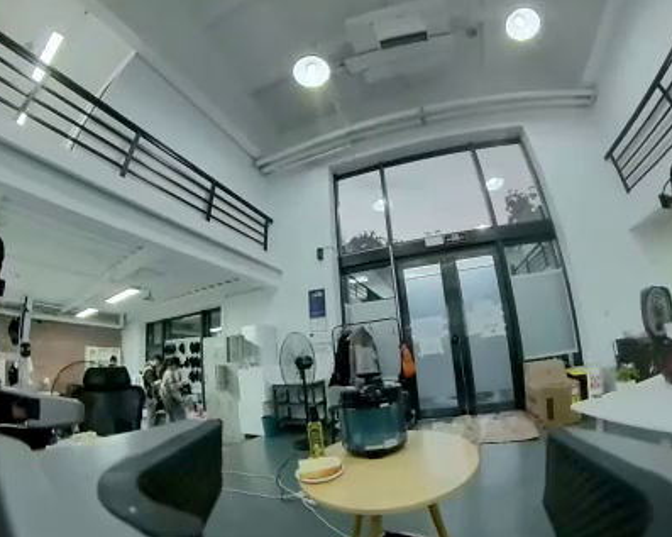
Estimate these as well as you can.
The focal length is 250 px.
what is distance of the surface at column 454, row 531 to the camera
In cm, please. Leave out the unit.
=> 91.1
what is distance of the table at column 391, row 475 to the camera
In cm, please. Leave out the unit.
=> 57.8
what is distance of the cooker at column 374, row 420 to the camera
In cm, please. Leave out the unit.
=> 75.5
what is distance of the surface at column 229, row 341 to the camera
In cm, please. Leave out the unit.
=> 397.1
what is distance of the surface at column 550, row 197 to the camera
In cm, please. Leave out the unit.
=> 309.2
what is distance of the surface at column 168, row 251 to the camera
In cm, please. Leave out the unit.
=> 282.4
